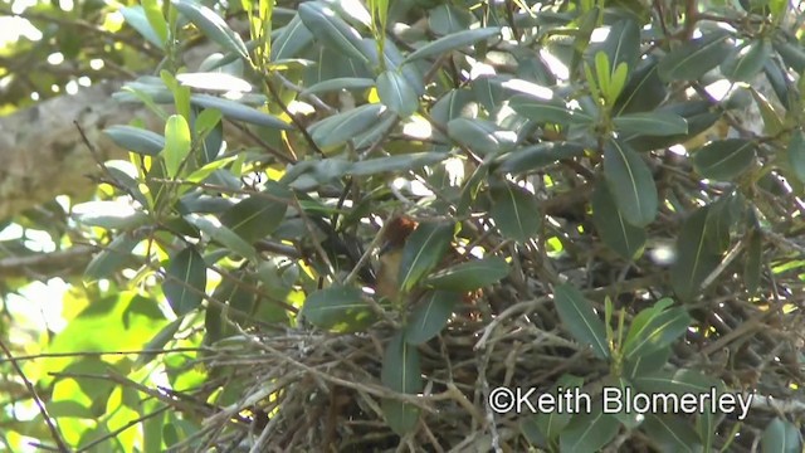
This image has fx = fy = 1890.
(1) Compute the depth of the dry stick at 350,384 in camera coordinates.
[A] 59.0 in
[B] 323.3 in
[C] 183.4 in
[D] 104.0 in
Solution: A
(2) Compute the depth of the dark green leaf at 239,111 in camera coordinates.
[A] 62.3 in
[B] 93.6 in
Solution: A
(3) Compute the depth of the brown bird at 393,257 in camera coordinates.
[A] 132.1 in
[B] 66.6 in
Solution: B
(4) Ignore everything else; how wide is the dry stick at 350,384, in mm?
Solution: 4 mm
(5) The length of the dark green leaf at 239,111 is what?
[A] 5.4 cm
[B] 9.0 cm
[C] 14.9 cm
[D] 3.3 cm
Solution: B
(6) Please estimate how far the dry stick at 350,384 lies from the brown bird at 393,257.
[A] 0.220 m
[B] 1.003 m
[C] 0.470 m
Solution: A
